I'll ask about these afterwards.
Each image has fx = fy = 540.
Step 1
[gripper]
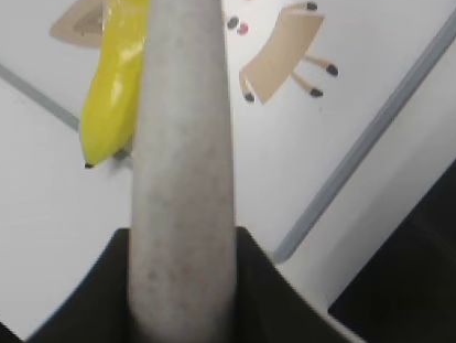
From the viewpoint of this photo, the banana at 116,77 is 30.6 centimetres away.
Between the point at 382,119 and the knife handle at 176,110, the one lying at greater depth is the point at 382,119.
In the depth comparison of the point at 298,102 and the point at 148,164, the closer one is the point at 148,164.
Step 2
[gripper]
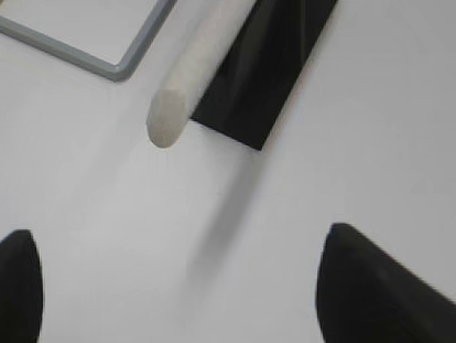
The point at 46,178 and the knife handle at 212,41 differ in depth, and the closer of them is the knife handle at 212,41.
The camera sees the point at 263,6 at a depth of 29.7 centimetres.
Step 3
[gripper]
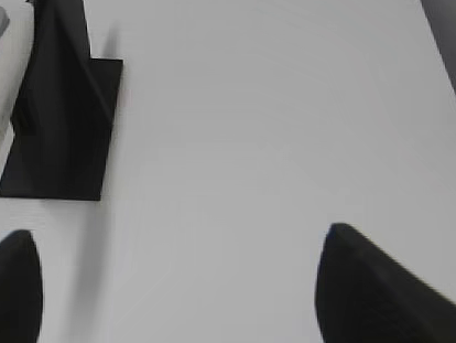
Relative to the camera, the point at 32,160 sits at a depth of 36.6 centimetres.
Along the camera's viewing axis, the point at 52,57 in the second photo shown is 40.5 centimetres out.
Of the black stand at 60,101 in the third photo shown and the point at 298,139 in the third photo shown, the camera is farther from the point at 298,139 in the third photo shown.
